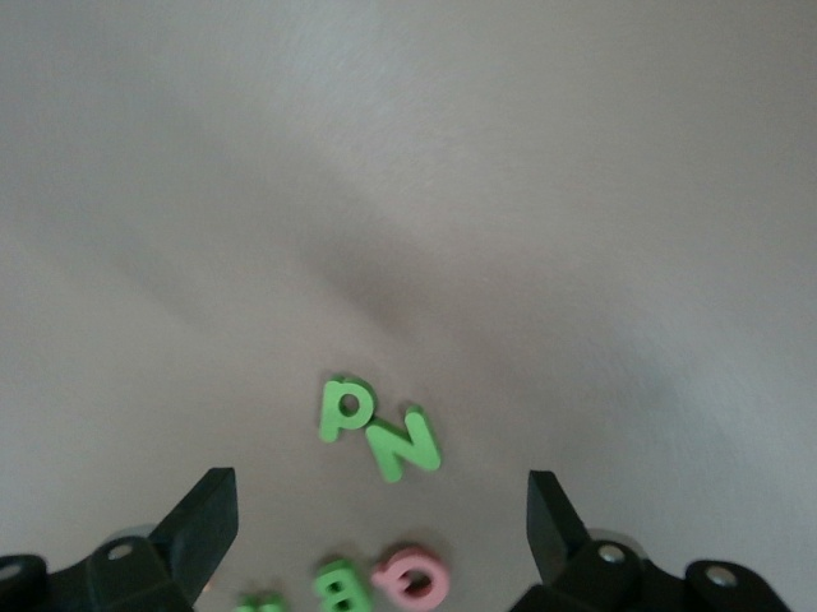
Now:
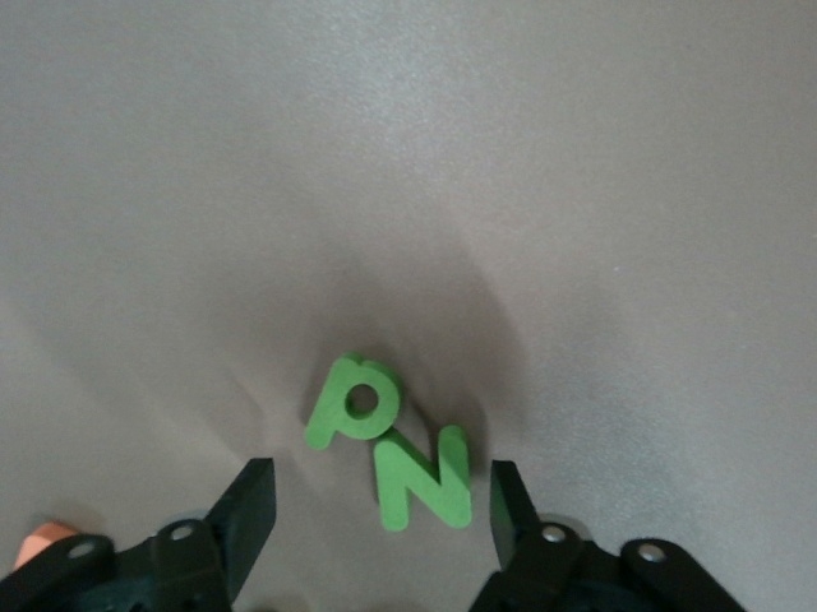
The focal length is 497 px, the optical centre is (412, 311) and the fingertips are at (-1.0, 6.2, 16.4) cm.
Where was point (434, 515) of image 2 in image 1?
[416, 465]
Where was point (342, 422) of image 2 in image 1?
[341, 421]
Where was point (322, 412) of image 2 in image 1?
[326, 417]
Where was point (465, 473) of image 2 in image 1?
[427, 433]
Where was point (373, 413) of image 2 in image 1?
[358, 410]
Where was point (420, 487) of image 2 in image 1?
[402, 450]
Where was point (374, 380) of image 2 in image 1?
[353, 390]
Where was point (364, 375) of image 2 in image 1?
[345, 388]
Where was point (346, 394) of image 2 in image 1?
[338, 402]
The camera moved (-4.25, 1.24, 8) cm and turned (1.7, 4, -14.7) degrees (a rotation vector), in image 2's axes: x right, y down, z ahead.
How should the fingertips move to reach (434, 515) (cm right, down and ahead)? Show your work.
Match in image 1: (416, 465)
Lens distortion: small
Without the rotation = (416, 465) rotated by (-1.7, -4, 14.7) degrees = (340, 473)
Shift in x = 340 − 434 = -94 px
Pixels from centre = 340 − 412 = -72 px
Depth = (focal length × move right − pixels from centre × move ahead) / shift = (497 × (-4.25) − (-72) × 8) / (-94) = (-2112.25 − (-576)) / (-94) = -1536.25 / (-94) = 16.3 cm
Right of the camera = (x − centre x) × depth / focal length = (434 − 412) × 16.3 / 497 = 0.7 cm
Down from the camera = (y − centre y) × depth / focal length = (515 − 311) × 16.3 / 497 = 6.7 cm
From the fingertips = (right, down, depth) − fingertips = (0.7, 6.7, 16.3) − (-1.0, 6.2, 16.4) = (1.7, 0.5, -0.1) cm
Would the fingertips close on that exact spot? yes
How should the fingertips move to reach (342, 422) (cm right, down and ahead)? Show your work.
Match in image 1: (341, 421)
Lens distortion: small
Without the rotation = (341, 421) rotated by (-1.7, -4, 14.7) degrees = (277, 412)
Shift in x = 277 − 342 = -65 px
Pixels from centre = 277 − 412 = -135 px
Depth = (focal length × move right − pixels from centre × move ahead) / shift = (497 × (-4.25) − (-135) × 8) / (-65) = (-2112.25 − (-1080)) / (-65) = -1032.25 / (-65) = 15.9 cm
Right of the camera = (x − centre x) × depth / focal length = (342 − 412) × 15.9 / 497 = -2.2 cm
Down from the camera = (y − centre y) × depth / focal length = (422 − 311) × 15.9 / 497 = 3.6 cm
From the fingertips = (right, down, depth) − fingertips = (-2.2, 3.6, 15.9) − (-1.0, 6.2, 16.4) = (-1.2, -2.6, -0.5) cm
Would the fingertips close on that exact spot? no
